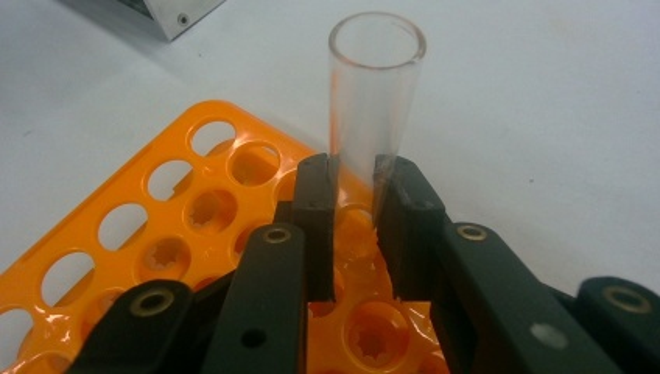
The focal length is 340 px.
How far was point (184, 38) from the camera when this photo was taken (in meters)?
0.236

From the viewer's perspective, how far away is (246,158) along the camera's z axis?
0.127 metres

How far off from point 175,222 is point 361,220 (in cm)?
6.6

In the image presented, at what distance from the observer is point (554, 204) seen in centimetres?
16.0

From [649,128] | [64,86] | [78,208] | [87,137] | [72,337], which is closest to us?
[72,337]

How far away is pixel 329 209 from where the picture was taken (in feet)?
0.250

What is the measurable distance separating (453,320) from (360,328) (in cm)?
3.6

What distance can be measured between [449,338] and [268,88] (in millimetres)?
177

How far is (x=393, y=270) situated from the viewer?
84 millimetres

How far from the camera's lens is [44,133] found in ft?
0.663

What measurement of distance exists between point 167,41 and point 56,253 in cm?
17.7

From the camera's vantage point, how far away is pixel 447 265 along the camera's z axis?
0.071 metres

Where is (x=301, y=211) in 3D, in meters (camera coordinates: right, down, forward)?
(-0.006, 0.006, 0.077)

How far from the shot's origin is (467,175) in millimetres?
170

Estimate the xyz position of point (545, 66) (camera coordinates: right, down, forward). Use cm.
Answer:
(13.0, -7.3, 20.3)

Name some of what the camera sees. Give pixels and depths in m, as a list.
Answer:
- single tube (374, 102): 0.065 m
- orange rack (157, 234): 0.112 m

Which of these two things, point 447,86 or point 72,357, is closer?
point 72,357

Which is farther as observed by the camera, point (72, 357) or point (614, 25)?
point (614, 25)
